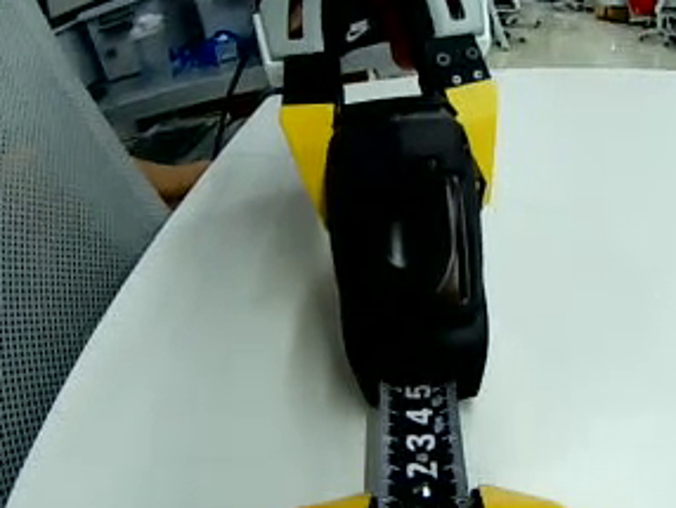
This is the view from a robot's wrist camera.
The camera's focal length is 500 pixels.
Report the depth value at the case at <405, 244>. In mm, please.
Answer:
137 millimeters.
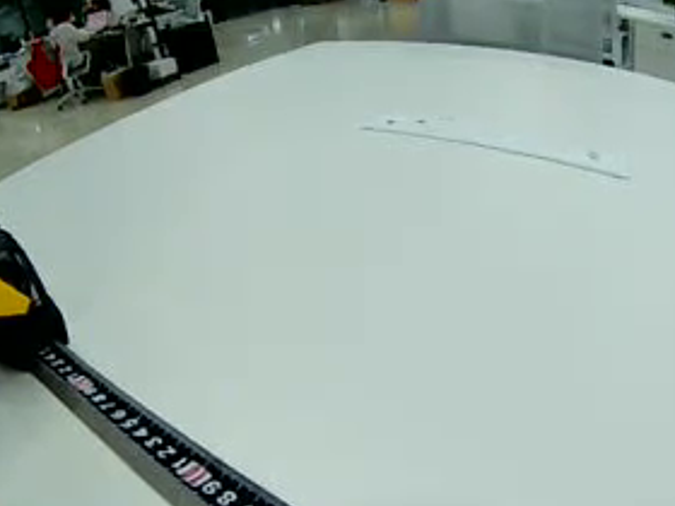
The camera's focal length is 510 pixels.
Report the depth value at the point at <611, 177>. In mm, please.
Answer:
441 millimeters.
